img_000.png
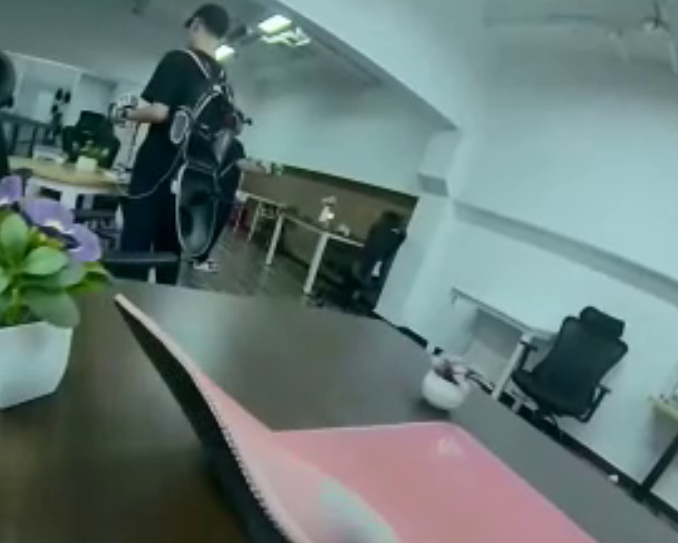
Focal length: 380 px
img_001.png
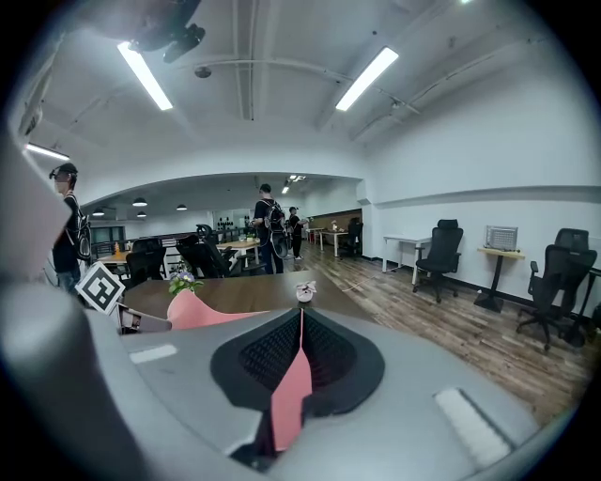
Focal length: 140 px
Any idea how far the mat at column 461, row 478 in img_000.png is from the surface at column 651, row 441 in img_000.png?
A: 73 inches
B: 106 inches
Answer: B
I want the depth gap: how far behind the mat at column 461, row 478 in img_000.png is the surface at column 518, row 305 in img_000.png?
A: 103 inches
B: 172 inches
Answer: A
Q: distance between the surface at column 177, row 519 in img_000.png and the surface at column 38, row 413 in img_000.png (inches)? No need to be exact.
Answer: 5 inches
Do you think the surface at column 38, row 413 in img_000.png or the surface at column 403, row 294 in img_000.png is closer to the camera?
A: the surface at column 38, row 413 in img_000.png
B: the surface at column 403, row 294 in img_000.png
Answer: A
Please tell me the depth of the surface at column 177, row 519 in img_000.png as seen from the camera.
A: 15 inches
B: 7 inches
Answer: B
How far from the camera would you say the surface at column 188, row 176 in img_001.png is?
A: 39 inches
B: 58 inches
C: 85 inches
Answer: C
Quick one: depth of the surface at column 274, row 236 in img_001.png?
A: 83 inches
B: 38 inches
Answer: A
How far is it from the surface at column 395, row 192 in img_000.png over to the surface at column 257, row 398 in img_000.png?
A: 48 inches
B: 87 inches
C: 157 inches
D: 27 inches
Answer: C
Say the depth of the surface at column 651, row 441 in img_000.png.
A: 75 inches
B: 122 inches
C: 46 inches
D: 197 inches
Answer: A
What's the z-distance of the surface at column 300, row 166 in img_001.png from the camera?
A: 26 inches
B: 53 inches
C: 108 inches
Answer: C
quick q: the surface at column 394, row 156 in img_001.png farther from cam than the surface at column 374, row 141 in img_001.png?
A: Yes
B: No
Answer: B
